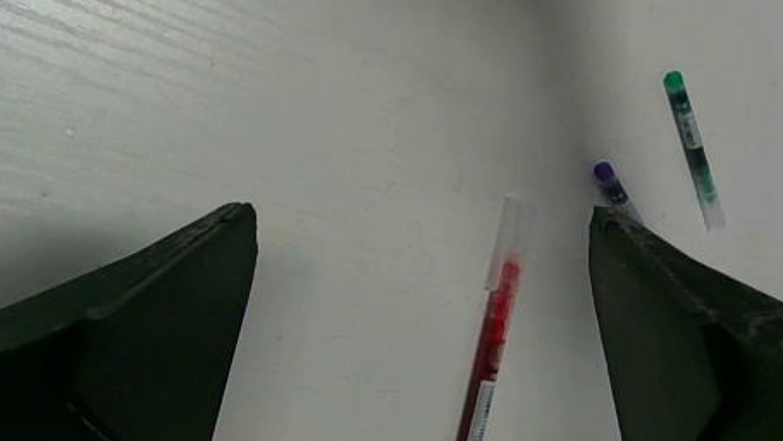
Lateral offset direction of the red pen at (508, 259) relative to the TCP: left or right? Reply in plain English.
In this image, the red pen at (508, 259) sits on the gripper's right.
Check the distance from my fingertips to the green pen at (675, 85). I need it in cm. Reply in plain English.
The straight-line distance between the gripper tips and the green pen at (675, 85) is 31 cm.
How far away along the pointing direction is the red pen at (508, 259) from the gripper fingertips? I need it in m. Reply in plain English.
The along-axis distance from the fingertips to the red pen at (508, 259) works out to 0.08 m.
